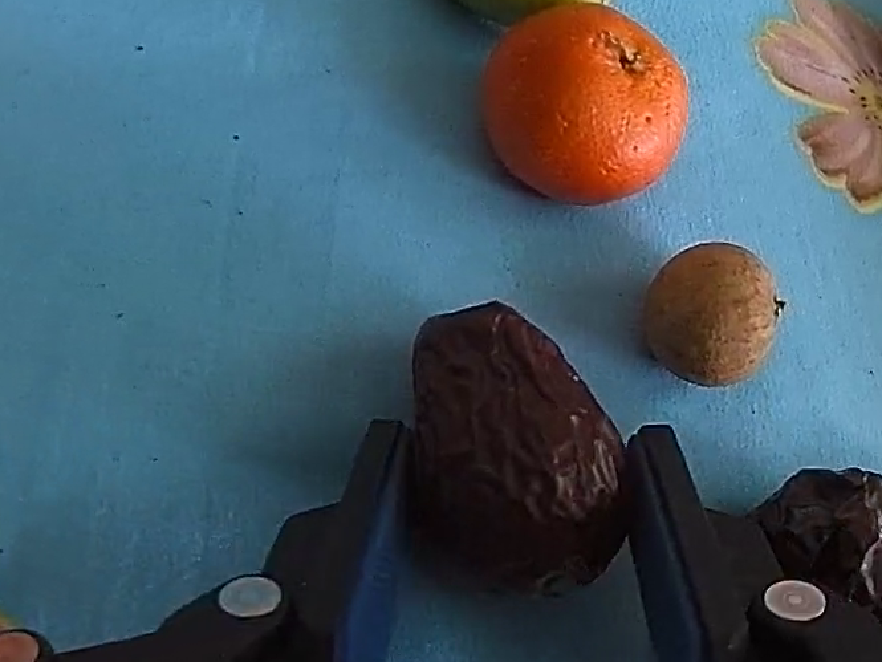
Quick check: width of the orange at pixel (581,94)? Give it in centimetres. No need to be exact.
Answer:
~4 cm
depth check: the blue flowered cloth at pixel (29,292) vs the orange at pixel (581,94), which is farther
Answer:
The orange
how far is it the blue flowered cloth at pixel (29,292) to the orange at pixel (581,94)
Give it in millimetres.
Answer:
~99 mm
